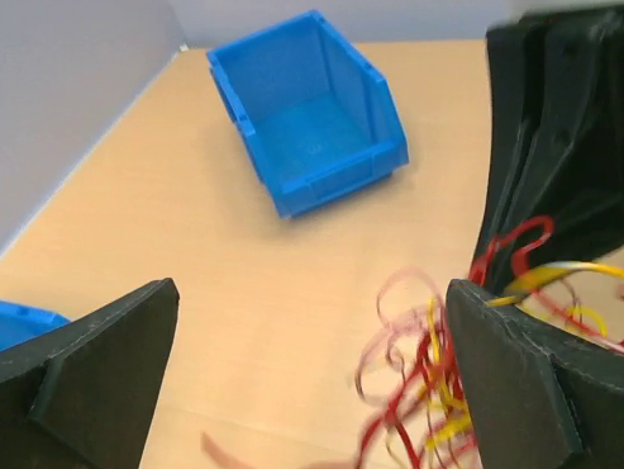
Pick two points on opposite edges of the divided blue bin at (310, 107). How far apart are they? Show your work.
Real size ~ 15.2 cm
Opposite edges: (243, 138), (382, 77)
Size in the image = sqrt((382 - 243)**2 + (138 - 77)**2) = 152 px
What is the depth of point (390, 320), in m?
0.44
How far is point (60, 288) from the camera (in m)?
0.55
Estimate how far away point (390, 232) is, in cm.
51.1
